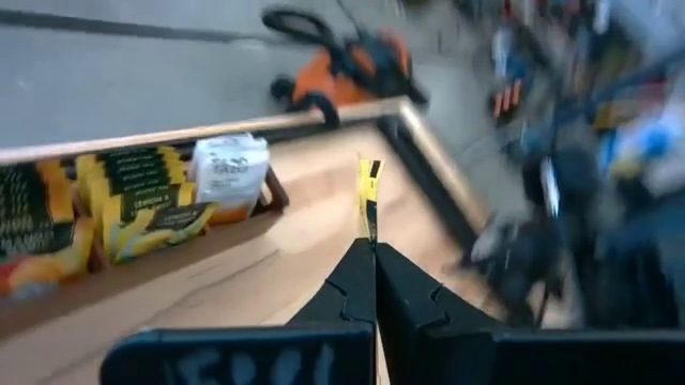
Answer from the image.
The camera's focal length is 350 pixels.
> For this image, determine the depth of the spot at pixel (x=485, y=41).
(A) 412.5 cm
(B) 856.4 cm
A
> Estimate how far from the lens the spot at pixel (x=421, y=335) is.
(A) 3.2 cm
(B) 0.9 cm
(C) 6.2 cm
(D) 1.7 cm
C
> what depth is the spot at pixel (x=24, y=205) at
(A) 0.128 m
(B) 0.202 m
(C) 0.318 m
B
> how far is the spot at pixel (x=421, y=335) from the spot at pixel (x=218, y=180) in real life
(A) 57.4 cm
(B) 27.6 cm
B
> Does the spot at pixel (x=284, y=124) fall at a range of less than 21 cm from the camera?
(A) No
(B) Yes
A
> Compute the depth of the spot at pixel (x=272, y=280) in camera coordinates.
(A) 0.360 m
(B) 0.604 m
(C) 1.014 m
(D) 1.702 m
A
